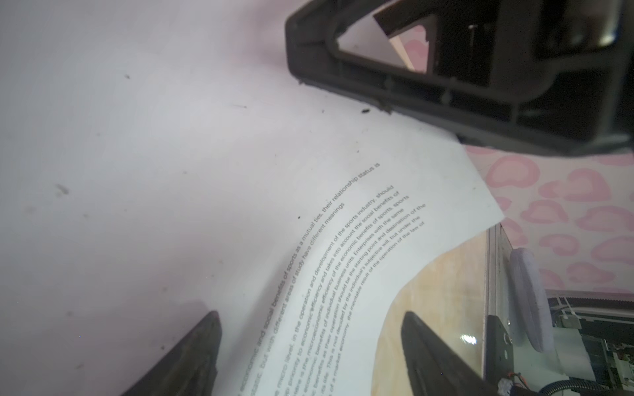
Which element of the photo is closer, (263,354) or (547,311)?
(263,354)

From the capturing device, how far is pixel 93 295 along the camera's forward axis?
0.246 feet

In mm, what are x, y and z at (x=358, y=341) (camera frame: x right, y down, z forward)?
(33, 89, 147)

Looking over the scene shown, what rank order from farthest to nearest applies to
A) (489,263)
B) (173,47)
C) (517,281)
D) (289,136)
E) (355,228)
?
(517,281) → (489,263) → (355,228) → (289,136) → (173,47)

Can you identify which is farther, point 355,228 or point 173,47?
point 355,228

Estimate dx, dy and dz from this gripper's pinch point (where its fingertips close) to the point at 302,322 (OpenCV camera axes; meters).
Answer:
(-0.003, 0.013, 0.028)

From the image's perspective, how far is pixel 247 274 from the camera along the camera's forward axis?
107 mm

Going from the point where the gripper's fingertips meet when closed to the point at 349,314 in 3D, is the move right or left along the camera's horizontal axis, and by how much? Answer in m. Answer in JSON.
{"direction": "right", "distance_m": 0.028}

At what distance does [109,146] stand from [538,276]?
59.5cm

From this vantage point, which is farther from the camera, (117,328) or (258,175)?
(258,175)

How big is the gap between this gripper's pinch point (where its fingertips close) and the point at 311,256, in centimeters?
4.3

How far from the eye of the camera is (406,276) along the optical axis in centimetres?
18.3

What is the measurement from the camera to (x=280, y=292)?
0.117 metres

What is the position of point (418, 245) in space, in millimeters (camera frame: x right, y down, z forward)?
(89, 36, 180)

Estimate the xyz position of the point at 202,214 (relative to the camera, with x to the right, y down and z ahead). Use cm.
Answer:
(-4.6, 0.7, 9.7)

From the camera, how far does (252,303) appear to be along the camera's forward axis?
107 millimetres

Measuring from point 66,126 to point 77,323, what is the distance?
0.201 feet

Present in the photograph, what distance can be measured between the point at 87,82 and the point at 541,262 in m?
0.716

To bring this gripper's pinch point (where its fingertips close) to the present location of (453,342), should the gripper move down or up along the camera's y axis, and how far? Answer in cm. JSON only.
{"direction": "down", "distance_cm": 9.3}

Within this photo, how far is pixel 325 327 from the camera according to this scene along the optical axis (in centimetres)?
13.2

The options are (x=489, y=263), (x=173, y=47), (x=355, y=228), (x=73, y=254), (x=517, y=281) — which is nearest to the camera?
(x=73, y=254)

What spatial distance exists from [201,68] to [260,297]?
0.105 m

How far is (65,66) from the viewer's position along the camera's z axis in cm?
7.7

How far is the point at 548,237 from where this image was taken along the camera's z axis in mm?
435

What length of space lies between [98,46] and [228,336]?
119 mm

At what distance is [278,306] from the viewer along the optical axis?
11.5 cm

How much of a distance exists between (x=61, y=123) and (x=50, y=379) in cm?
7.5
